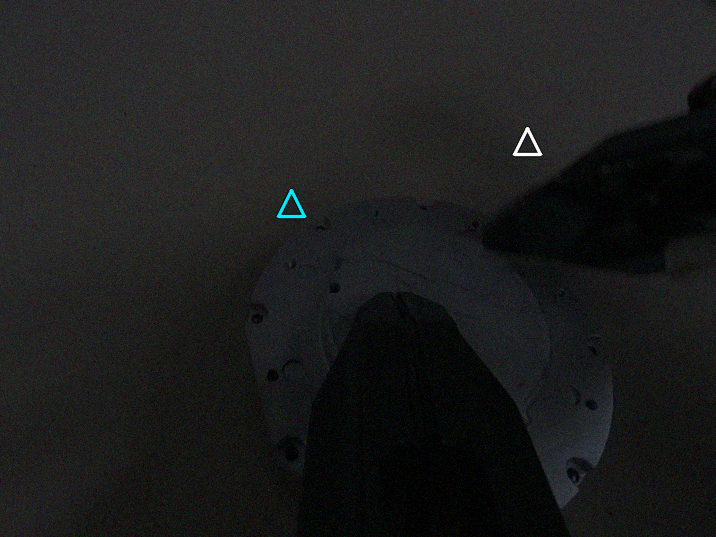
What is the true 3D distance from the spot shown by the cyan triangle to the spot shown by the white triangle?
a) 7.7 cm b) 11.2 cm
b

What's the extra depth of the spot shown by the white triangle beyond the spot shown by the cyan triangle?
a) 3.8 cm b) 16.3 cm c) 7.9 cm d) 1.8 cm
a

